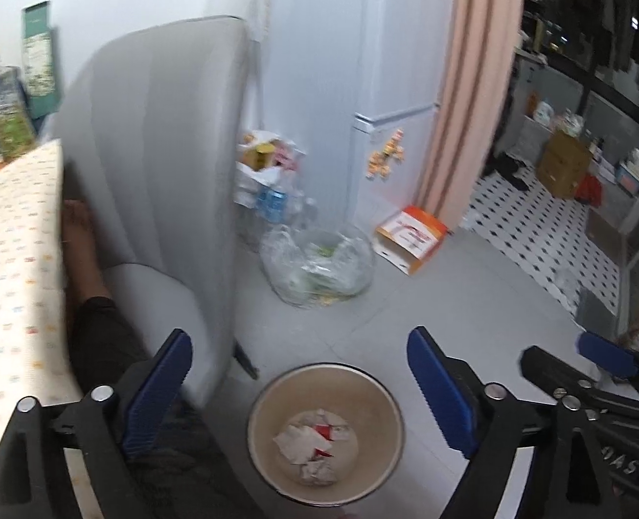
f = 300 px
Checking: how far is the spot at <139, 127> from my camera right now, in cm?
39.3 cm

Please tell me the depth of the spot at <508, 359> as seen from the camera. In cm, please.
91.8 cm

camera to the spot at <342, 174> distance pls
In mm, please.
952 mm

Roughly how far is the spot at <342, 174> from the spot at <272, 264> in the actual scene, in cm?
36.9 cm

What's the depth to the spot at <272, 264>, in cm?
93.7 cm

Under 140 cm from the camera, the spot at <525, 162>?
No

